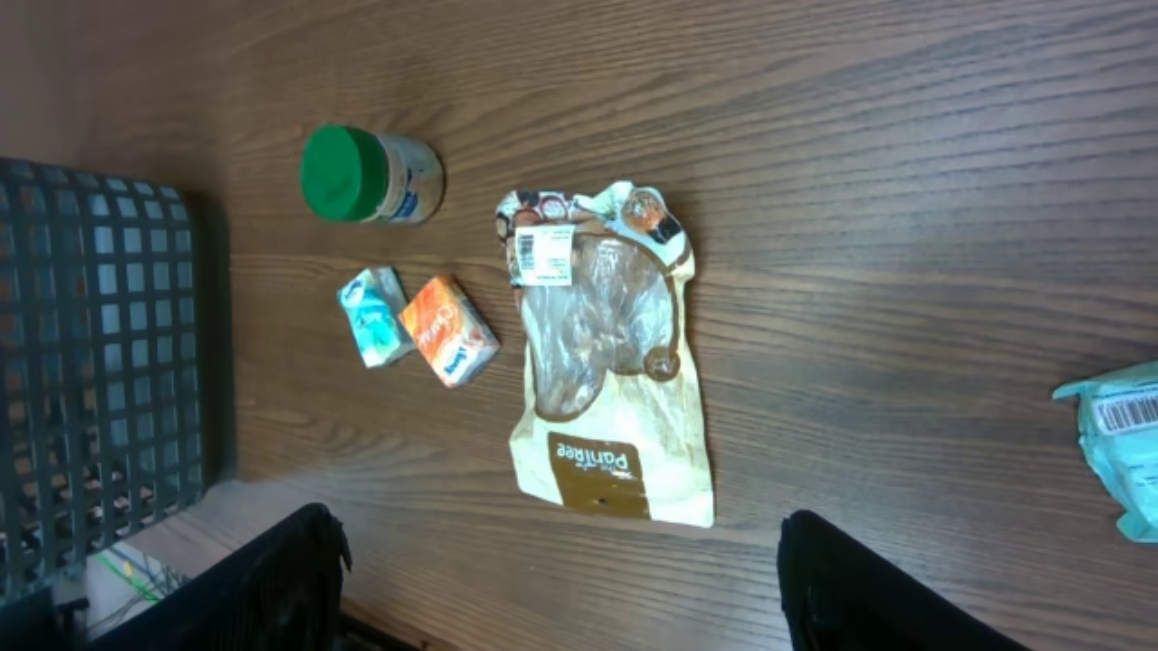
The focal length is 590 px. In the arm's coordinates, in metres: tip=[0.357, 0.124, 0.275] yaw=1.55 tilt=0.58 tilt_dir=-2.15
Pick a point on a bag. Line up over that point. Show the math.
Bag: at (597, 362)
Where the gripper would land: (811, 328)
Error right in the picture ~ -0.125 m
Error up in the picture ~ -0.029 m
Picture right, in the arm's axes = (cos(yaw), sin(yaw)) = (cos(1.55), sin(1.55)) = (0.021, 1.000)
Picture up, in the arm's axes = (-sin(yaw), cos(yaw)) = (-1.000, 0.021)
Move = error right * picture right + error up * picture up = -0.125 * (0.021, 1.000) + (-0.029) * (-1.000, 0.021) = (0.026, -0.126) m
Target = tip + move = (0.357, 0.124) + (0.026, -0.126) = (0.383, -0.002) m
Length of the move = sqrt(0.026**2 + (-0.126)**2) = 0.129 m
Lined up already (within 0.02 m)? 0.129 >= 0.02, so no
